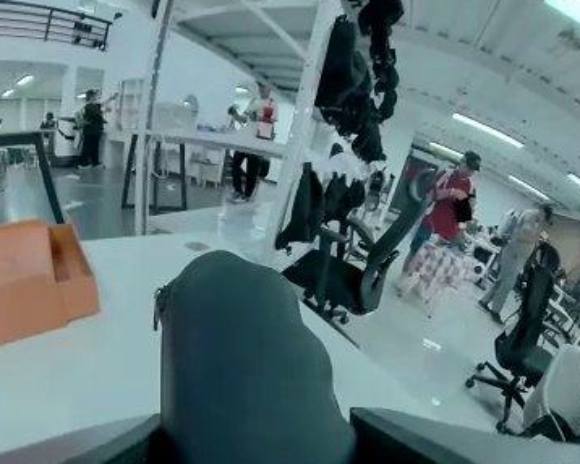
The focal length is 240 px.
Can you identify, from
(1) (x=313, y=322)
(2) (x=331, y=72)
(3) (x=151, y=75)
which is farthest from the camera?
(3) (x=151, y=75)

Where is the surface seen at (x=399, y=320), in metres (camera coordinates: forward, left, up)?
(2.093, -1.029, -0.767)

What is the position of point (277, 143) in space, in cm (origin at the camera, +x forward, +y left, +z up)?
(69.3, 3.0, 24.7)

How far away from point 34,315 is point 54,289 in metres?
0.043

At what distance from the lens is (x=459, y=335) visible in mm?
2156

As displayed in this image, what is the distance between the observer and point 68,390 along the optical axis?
15.2 cm

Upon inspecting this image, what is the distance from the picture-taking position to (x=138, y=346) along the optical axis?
242 mm

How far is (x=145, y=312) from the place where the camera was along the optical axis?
0.304 meters

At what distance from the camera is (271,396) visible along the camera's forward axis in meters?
0.075

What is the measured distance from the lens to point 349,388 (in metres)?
0.275

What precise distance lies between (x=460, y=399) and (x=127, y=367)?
202.4cm

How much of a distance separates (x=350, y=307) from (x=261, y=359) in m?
1.265

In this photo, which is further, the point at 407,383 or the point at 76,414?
the point at 407,383

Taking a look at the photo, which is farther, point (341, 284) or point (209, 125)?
point (341, 284)

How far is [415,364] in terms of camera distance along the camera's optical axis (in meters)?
1.551

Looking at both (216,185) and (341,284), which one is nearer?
(341,284)

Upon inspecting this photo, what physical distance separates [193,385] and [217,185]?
4.581 meters

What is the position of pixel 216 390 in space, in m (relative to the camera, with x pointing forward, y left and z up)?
(0.073, 0.026, -0.056)

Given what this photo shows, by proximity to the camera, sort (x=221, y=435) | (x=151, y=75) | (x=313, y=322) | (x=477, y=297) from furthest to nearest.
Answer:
(x=477, y=297)
(x=151, y=75)
(x=313, y=322)
(x=221, y=435)

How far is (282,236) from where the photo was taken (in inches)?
28.19

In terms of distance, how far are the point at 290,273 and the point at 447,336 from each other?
1868 millimetres

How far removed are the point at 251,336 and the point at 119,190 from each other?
11.775 feet

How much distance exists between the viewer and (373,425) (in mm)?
73
